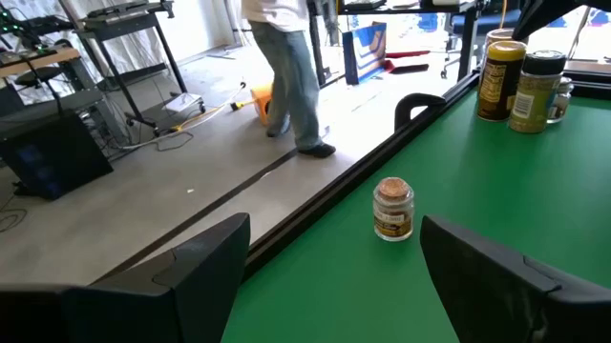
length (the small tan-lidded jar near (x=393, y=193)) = 2.6 inches
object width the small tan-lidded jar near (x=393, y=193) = 1.5 inches
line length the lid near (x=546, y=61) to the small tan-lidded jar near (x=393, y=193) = 11.3 inches
